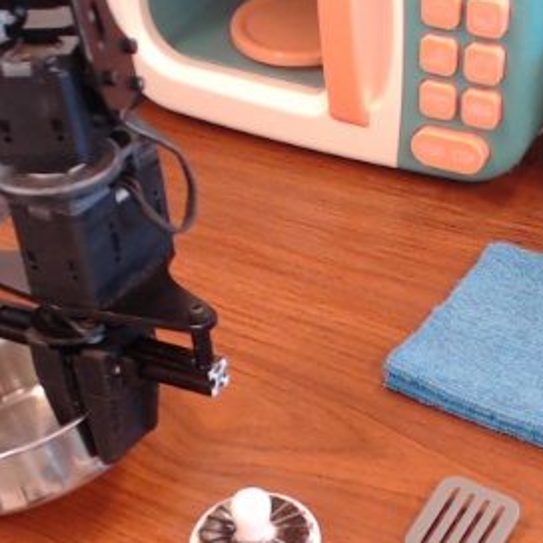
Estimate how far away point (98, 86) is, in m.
0.355
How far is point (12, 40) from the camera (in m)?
0.361
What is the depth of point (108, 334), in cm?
40.2
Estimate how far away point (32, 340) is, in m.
0.409
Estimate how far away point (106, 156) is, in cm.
37.4
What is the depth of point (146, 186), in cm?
39.7
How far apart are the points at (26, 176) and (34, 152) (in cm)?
0.8
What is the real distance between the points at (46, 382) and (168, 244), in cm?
6.3
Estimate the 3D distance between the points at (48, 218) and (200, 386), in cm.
7.0
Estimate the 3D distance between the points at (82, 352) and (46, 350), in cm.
1.4
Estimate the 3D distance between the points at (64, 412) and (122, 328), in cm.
4.4
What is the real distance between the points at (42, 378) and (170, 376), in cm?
5.1
